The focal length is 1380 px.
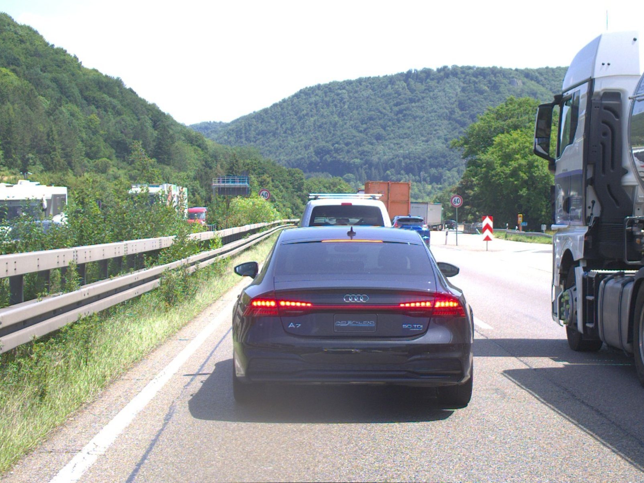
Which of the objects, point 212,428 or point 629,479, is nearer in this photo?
point 629,479

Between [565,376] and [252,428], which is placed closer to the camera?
[252,428]

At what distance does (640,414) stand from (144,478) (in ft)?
14.2

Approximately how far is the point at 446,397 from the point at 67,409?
2.74 metres

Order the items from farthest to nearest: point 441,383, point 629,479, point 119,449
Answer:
point 441,383
point 119,449
point 629,479

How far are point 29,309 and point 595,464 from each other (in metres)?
5.76

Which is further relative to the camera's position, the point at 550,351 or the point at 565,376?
the point at 550,351

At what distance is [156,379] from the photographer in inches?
505

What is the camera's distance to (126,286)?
16.4 meters

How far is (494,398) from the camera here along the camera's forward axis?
38.6 ft

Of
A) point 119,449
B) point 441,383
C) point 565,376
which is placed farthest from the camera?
point 565,376

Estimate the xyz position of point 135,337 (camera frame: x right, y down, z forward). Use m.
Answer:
(-1.99, 1.03, 14.78)

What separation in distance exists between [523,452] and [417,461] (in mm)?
778

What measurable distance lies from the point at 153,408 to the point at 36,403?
1.26 m

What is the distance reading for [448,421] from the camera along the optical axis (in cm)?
1029

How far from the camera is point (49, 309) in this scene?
1192 cm

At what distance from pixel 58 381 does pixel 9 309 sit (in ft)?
7.04

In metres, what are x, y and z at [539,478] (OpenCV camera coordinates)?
(1.28, 1.38, 8.10)

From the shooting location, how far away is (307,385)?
967cm

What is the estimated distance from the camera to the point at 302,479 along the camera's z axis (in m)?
8.07

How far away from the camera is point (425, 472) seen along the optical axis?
8.27m

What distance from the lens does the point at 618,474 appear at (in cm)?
814

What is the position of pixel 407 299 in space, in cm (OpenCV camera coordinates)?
(61, 41, 976)
